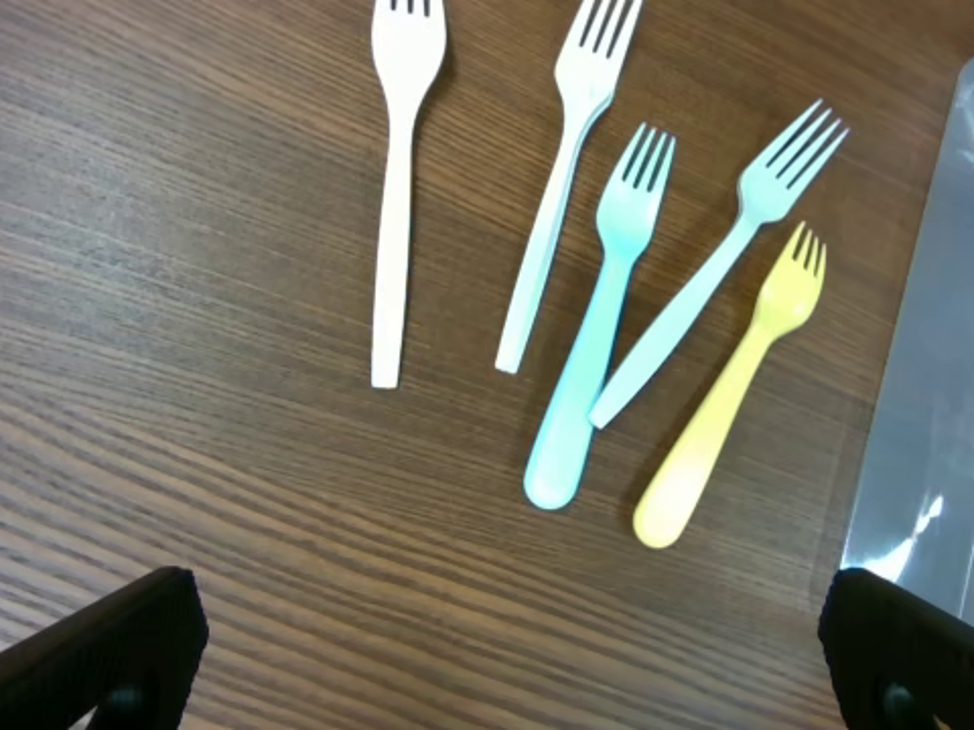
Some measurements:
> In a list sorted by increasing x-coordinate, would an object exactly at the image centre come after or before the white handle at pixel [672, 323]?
Before
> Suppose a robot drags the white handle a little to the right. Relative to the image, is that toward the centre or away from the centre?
Away from the centre
